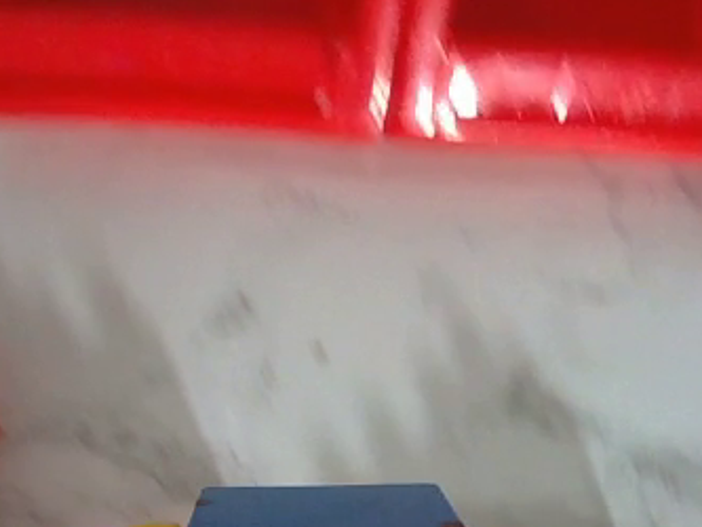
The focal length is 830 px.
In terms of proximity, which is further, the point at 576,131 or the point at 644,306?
the point at 644,306

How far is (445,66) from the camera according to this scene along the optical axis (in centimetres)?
20.7

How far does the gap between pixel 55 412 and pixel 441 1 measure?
0.467 feet

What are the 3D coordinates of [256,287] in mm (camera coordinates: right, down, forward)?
(-27, 7, 232)

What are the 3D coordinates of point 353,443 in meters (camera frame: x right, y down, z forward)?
(0.001, 0.050, 0.225)

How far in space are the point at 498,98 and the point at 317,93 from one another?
0.047 metres

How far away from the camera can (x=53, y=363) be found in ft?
0.716

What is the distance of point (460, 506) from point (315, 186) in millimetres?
100

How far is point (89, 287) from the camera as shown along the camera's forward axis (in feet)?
0.738

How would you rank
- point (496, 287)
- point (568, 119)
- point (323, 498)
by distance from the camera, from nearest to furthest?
point (323, 498)
point (568, 119)
point (496, 287)

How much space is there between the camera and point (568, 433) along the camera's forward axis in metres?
0.235

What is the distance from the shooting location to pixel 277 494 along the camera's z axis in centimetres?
10.5

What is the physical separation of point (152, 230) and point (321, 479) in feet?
0.274

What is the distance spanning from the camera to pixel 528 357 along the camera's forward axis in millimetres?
239

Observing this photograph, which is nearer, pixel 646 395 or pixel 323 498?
pixel 323 498

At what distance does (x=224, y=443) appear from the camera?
22.0 cm

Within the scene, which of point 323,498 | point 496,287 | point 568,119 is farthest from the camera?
point 496,287

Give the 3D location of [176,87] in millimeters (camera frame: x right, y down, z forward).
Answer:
(-44, -44, 208)

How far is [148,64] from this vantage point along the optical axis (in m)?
0.204

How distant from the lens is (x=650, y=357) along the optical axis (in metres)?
0.245

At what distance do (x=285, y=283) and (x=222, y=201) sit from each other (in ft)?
0.098

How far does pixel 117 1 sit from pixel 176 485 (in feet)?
0.463

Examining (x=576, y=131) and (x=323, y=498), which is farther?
(x=576, y=131)
